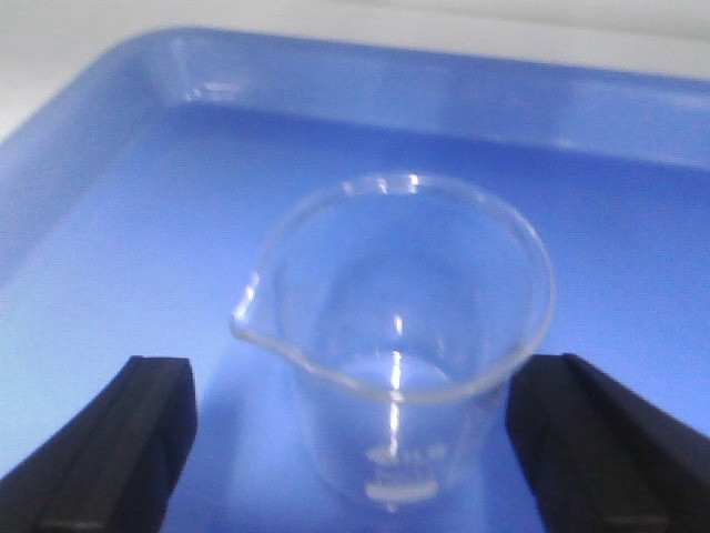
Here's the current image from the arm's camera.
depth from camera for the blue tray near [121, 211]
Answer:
About 20.4 cm
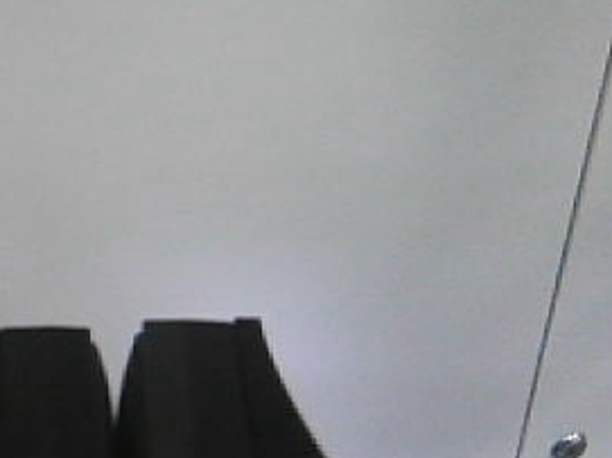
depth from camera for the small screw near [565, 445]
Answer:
About 66.1 cm
